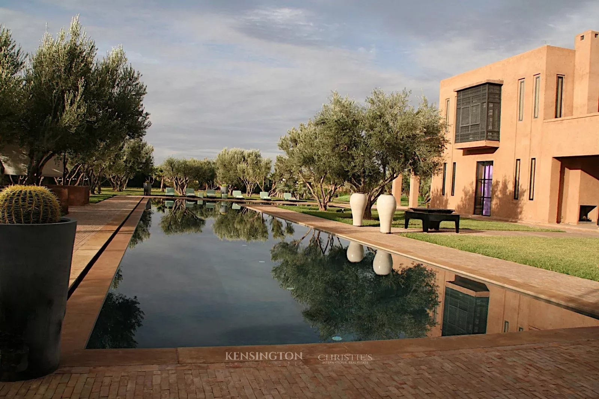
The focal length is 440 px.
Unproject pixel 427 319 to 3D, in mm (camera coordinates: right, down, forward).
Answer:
(1525, 1427, 5211)

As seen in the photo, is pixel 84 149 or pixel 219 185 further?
pixel 219 185

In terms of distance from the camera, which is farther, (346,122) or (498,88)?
(498,88)

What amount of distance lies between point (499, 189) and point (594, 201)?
13.9 ft

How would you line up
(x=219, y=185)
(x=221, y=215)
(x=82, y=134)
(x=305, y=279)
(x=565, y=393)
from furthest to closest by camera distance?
1. (x=219, y=185)
2. (x=221, y=215)
3. (x=82, y=134)
4. (x=305, y=279)
5. (x=565, y=393)

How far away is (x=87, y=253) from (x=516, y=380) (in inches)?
282

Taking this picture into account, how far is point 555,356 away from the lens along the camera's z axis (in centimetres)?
392

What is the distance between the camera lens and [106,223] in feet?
43.3

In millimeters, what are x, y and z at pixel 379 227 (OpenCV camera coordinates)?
(2814, 990, 15305)

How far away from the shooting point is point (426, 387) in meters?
3.11

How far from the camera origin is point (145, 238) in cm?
1130

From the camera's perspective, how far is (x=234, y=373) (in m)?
3.22

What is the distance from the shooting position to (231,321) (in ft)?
16.0

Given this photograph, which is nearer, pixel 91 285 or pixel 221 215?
pixel 91 285

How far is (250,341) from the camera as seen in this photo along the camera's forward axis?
427cm

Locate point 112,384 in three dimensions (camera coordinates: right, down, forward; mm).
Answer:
(-1248, 1238, 2916)

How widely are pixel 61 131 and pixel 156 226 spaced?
14.9ft

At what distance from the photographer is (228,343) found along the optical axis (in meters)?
4.18

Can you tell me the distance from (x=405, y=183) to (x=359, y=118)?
31247 mm

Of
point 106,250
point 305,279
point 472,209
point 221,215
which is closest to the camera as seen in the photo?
point 305,279

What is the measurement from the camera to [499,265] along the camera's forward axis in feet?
28.1

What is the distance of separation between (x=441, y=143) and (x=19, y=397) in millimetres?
16476

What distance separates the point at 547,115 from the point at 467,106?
14.4 ft
